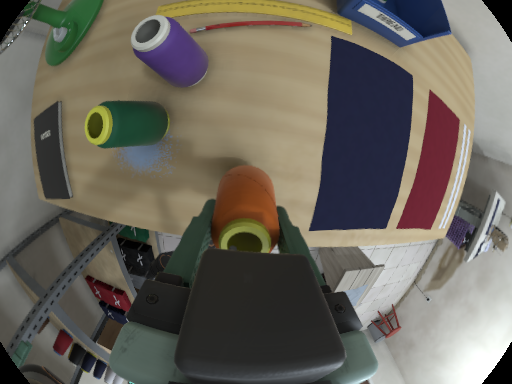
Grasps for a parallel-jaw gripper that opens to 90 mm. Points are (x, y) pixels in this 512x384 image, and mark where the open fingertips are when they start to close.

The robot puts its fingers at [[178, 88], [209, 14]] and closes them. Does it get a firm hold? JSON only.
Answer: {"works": false, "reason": "slips"}

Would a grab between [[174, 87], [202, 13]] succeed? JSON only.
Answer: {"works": false, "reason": "slips"}

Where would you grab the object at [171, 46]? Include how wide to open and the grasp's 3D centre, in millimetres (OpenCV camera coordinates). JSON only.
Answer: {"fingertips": [[141, 75], [195, 25]], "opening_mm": 68, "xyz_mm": [-81, -131, 112]}

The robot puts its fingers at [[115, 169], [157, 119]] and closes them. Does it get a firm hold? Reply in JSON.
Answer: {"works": false, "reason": "slips"}

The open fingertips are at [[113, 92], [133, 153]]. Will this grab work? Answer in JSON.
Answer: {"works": true}

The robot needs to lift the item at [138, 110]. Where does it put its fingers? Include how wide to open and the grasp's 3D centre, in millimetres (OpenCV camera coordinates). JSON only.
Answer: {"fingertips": [[120, 157], [124, 90]], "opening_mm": 68, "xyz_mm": [-133, -67, 132]}

